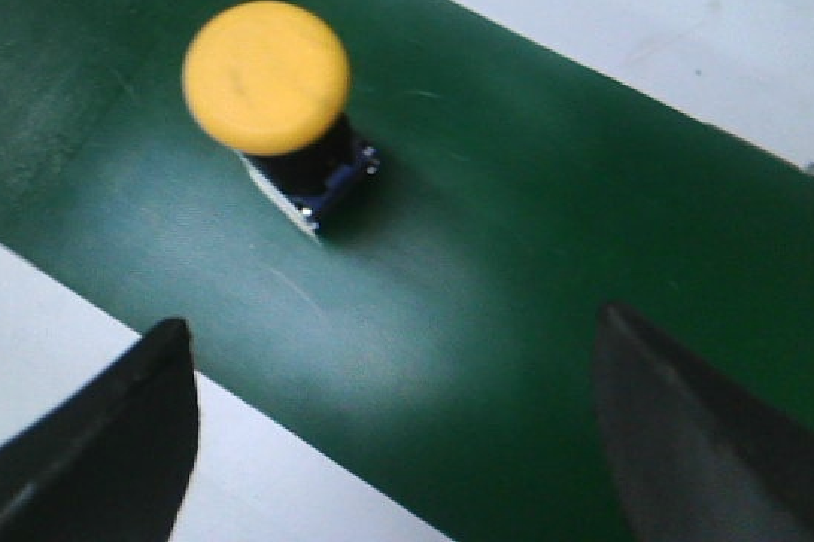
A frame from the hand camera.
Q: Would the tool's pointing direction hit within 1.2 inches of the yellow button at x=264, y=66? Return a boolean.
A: False
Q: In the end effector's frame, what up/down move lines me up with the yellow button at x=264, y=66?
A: 1.5 inches up
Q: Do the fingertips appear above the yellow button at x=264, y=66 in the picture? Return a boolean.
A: False
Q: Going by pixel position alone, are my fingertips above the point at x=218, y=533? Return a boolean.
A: True
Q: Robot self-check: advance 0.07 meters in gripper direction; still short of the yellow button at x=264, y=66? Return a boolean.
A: False
